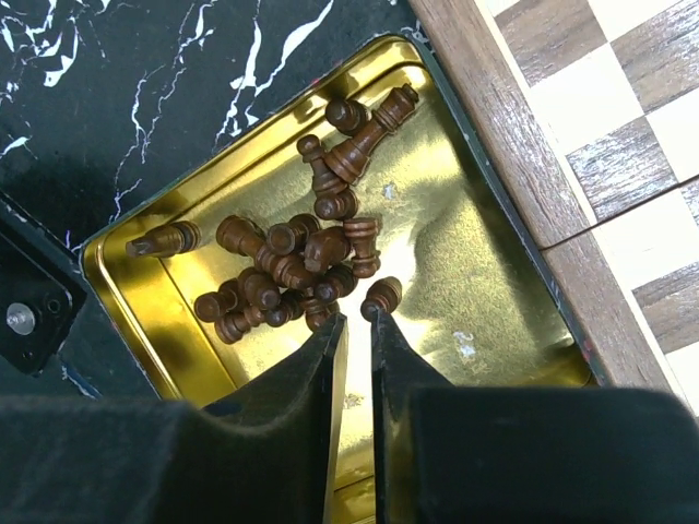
**Question:** Nearer to the end effector: the gold tray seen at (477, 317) or the chessman seen at (314, 259)?
**Answer:** chessman

